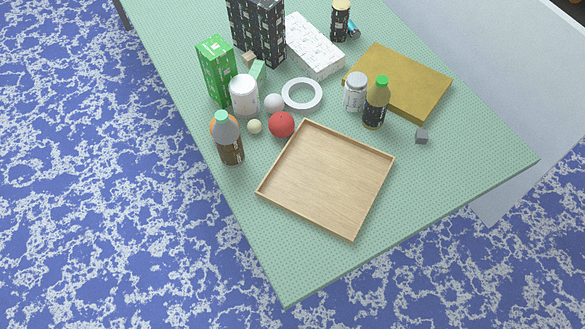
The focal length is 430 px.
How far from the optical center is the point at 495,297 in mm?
1516

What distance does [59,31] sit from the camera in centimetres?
223.6

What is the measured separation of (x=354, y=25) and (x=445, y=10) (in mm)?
290

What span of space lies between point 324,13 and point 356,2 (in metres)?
0.116

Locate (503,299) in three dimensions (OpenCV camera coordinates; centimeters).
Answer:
(74.7, 47.9, 151.1)

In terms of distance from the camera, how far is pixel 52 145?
1.876m

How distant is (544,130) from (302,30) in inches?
29.30

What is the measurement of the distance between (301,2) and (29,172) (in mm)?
1339

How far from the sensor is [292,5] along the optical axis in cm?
140.4

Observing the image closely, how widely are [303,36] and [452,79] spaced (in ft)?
1.454

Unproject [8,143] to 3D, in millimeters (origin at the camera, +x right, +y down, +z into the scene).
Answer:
(-1256, -94, 1888)

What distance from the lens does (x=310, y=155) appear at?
3.651 ft

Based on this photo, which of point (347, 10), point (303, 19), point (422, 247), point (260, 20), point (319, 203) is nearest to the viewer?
point (319, 203)

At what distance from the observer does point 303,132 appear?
1.149m

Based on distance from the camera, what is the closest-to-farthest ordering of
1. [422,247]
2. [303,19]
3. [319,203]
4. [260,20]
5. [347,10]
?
1. [319,203]
2. [260,20]
3. [347,10]
4. [303,19]
5. [422,247]

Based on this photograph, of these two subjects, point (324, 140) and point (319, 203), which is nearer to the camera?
point (319, 203)

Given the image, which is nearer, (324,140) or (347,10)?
(324,140)

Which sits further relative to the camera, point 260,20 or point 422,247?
point 422,247

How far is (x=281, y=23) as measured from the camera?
115.7 cm

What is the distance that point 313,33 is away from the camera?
1271 millimetres

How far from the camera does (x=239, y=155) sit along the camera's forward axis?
1.063 m

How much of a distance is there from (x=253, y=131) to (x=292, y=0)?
55.1 cm

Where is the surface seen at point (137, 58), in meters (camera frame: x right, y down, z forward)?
(-0.772, -0.528, 2.127)
